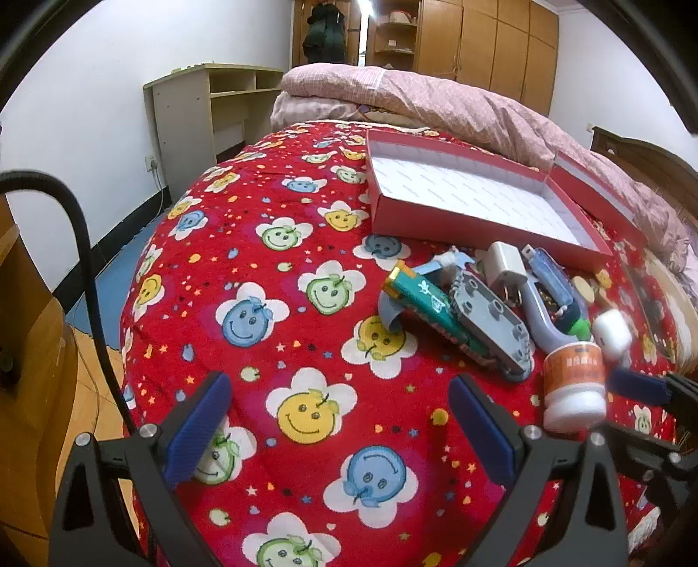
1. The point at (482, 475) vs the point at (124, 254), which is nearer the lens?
point at (482, 475)
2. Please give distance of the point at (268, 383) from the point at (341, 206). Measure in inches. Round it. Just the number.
6
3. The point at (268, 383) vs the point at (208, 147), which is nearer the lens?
point at (268, 383)
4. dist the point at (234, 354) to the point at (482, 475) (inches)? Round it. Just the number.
6
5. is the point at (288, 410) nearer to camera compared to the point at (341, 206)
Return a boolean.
true
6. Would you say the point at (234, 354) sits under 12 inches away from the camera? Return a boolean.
true
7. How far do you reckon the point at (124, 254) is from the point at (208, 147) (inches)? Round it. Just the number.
26
